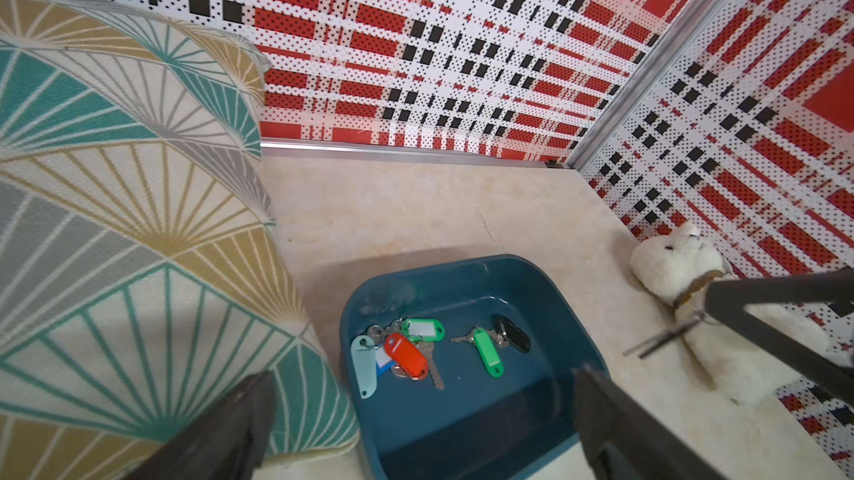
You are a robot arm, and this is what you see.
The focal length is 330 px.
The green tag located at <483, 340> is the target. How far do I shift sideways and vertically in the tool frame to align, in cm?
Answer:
Right: 6.6 centimeters, down: 19.5 centimeters
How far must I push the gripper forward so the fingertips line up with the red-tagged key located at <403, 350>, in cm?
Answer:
15.7 centimeters
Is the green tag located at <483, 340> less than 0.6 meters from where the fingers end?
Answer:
Yes
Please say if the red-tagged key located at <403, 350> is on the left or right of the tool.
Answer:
Left
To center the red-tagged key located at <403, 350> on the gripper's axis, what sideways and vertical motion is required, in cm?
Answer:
Left: 1.8 centimeters, down: 16.8 centimeters
